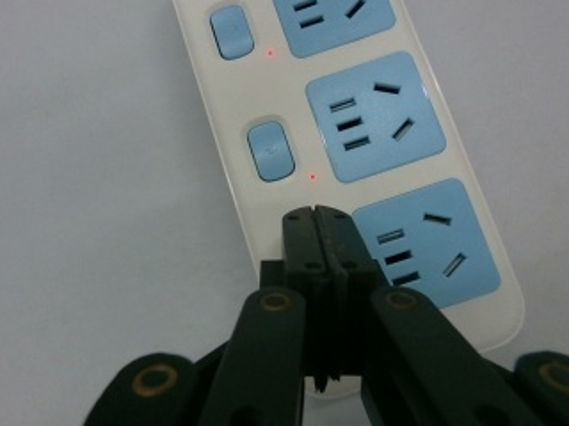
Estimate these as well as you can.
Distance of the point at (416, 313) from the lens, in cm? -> 6.8 centimeters
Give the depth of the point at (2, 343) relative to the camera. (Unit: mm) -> 144 millimeters
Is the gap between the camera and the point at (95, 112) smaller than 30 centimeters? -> Yes
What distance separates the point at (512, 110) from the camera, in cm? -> 14.4 centimeters
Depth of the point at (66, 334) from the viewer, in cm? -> 14.3 centimeters
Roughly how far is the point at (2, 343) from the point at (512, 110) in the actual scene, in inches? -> 8.3 inches
